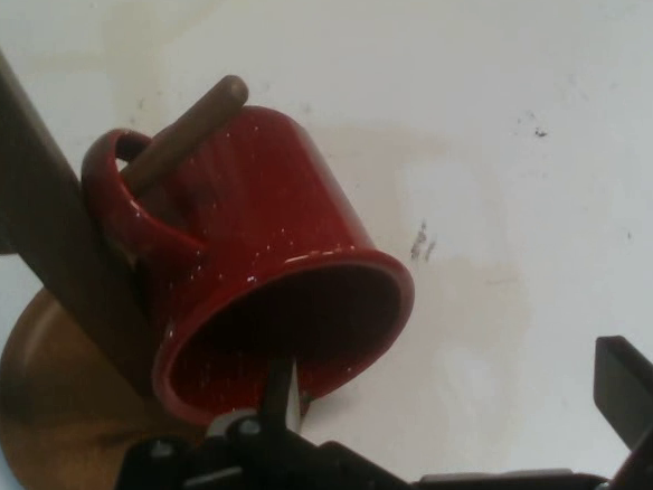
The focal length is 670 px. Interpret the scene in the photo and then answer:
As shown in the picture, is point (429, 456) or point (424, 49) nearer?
point (429, 456)

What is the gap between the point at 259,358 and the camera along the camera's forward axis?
0.286 metres

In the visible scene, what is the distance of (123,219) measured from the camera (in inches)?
8.05

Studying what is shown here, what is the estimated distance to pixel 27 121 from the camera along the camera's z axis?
0.168 metres

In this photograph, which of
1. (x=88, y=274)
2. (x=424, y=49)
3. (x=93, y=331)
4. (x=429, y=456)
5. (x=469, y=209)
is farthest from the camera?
(x=424, y=49)

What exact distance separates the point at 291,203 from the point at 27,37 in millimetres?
313

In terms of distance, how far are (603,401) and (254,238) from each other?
0.112m

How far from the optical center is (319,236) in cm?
22.1

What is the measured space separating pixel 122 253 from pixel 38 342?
12.2 centimetres

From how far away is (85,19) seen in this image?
458 mm

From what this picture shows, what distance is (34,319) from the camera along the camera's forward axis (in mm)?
322

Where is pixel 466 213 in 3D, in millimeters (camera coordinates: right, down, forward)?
(77, -17, 372)

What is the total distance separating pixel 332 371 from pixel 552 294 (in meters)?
0.133

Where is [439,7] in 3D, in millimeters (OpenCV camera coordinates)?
(75, -157, 451)

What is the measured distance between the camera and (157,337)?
0.738 feet

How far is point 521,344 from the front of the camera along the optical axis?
33.3 centimetres

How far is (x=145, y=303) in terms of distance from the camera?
242mm

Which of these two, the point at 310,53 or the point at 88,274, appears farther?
the point at 310,53

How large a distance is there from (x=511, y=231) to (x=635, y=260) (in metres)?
0.063

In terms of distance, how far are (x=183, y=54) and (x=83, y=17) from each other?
80mm

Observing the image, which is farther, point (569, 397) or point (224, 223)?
point (569, 397)

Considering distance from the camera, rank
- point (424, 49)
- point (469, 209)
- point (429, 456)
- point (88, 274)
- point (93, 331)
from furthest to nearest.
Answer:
point (424, 49) > point (469, 209) > point (429, 456) > point (93, 331) > point (88, 274)

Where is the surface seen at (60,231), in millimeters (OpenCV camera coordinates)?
(-78, -4, 199)
